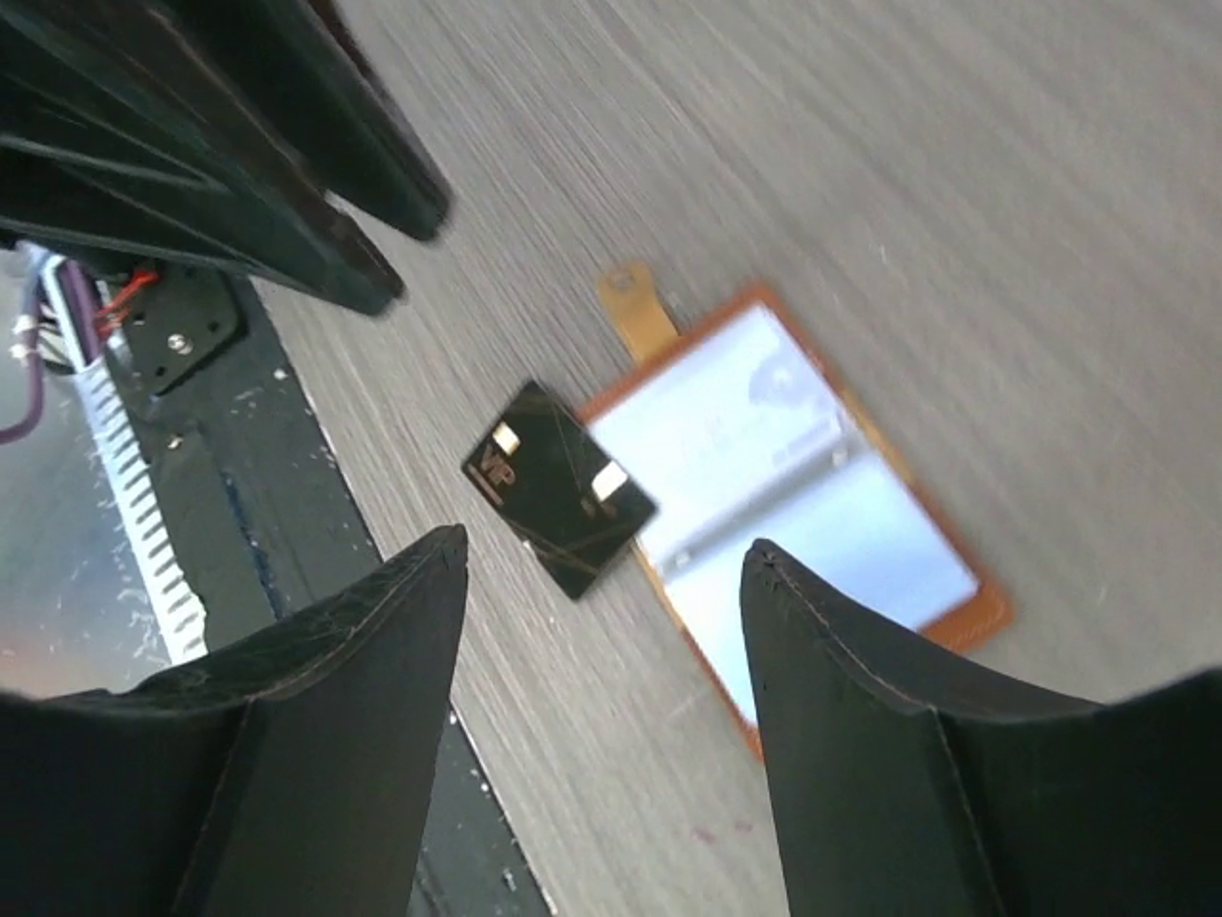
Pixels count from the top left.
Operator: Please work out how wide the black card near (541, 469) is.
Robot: Around 2.0 inches
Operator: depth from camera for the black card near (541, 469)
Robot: Around 12.5 inches
